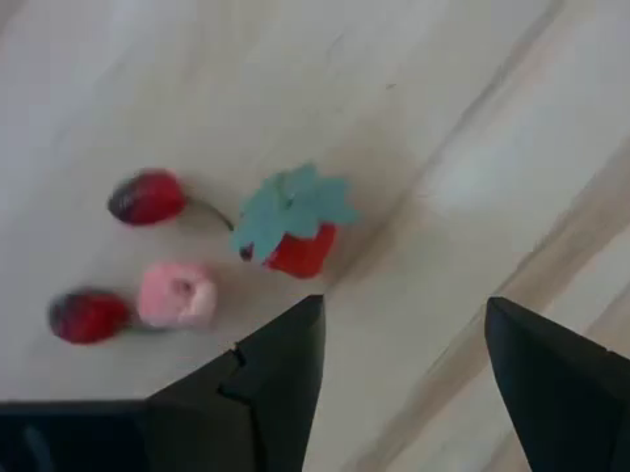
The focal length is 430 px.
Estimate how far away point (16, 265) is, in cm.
15.9
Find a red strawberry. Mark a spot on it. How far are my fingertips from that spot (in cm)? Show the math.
Where the fingertips would meet: at (407, 314), depth ≈ 11.0 cm
Red strawberry: at (89, 314), depth ≈ 14.9 cm
Ahead = object depth − fingertip depth = 14.9 − 11.0 = 3.9 cm
Right of the fingertips ≈ -10.9 cm
Down from the fingertips ≈ 0.7 cm
Distance = √(ahead² + right² + down²) = √(3.9² + (-10.9)² + 0.7²) = 11.6 cm
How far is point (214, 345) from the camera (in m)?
0.171
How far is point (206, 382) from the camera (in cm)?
6.3
